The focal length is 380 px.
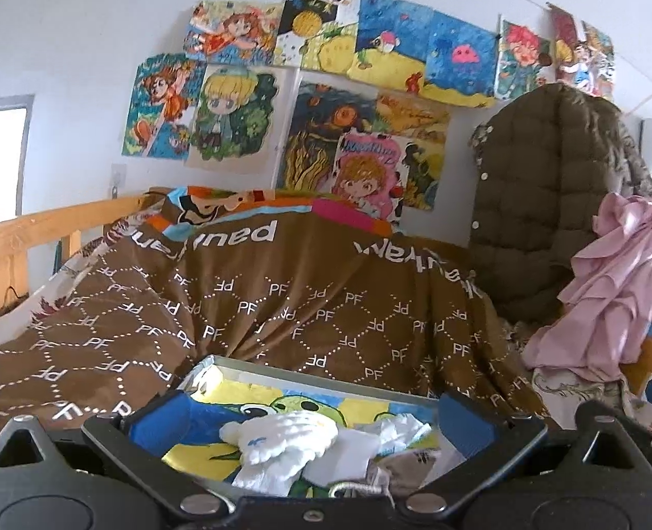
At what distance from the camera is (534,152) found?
0.86m

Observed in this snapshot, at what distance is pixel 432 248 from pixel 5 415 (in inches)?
47.54

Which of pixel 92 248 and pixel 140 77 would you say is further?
pixel 140 77

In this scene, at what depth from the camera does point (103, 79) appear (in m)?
1.11

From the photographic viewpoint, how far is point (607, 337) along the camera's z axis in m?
0.54

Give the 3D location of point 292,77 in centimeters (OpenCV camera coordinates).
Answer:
(-10.7, -62.2, 116.2)

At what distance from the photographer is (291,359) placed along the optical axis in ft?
1.99

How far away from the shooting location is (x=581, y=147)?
75.8 centimetres

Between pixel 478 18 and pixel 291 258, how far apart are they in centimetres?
118.5

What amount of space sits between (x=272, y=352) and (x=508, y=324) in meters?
0.60

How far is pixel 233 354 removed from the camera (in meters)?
0.57

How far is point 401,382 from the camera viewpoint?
625 millimetres

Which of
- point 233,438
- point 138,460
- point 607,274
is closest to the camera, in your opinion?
point 138,460

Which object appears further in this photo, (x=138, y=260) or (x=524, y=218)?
(x=524, y=218)

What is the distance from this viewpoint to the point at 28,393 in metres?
0.27

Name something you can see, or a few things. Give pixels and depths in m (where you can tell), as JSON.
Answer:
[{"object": "colourful pillow", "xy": [233, 204]}, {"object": "painted frog canvas", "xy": [227, 400], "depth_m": 0.481}, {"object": "brown patterned blanket", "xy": [259, 307], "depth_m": 0.657}, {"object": "padded olive jacket", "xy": [541, 192], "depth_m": 0.847}, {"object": "wooden bed rail", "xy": [2, 243], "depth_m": 0.429}]

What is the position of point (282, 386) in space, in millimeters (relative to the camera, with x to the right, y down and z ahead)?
(-63, 175, 535)

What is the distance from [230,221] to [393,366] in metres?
0.49
